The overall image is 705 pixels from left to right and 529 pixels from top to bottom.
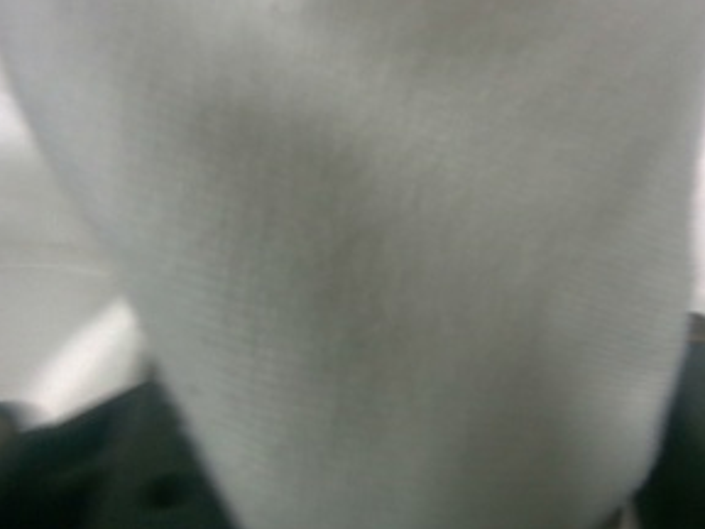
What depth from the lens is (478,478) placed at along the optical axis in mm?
60

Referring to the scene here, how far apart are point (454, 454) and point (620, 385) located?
0.81 inches

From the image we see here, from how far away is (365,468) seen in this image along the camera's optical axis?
61 mm

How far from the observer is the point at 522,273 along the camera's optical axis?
0.06 meters

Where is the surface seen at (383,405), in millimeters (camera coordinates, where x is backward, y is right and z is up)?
(-62, 4, -16)

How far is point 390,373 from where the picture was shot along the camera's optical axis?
6.1 centimetres

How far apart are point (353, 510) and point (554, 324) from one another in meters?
0.03

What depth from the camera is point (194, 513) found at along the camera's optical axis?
0.05 metres

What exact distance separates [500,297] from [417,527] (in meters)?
0.03

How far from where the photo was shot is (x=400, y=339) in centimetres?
6.1

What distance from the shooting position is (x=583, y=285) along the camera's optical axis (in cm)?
6.0

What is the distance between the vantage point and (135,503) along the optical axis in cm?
5.4

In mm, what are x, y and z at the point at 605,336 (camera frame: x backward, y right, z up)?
(-60, 29, -8)

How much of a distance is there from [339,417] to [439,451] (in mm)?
12

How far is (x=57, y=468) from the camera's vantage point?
66mm

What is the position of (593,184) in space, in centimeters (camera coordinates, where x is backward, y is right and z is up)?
(-6.2, 2.9, 1.0)
